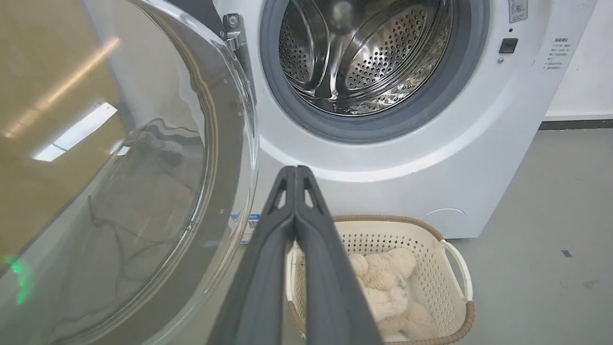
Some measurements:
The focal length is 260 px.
Work out how far point (251, 38) is from the camera's viewpoint. In cm, please. Depth: 38.0 centimetres.
From the camera's point of view, which is nearer: point (475, 73) or point (522, 305)? point (475, 73)
what's the real distance point (590, 127) to point (251, 38)
In cm, please. Somewhere around 139.2 centimetres.
I want to know how far point (514, 13) is from the camera. In cm, please. 35.2 centimetres, roughly.
How far does point (515, 200) lie from the point of view of this shot? In cm, please. Its depth is about 77.5 centimetres.
How much distance lies between point (522, 305) and point (475, 73), point to point? In cm, please. About 49.9 centimetres apart.
What's farther from the viewpoint: point (590, 127) or point (510, 37)? Point (590, 127) is further away.
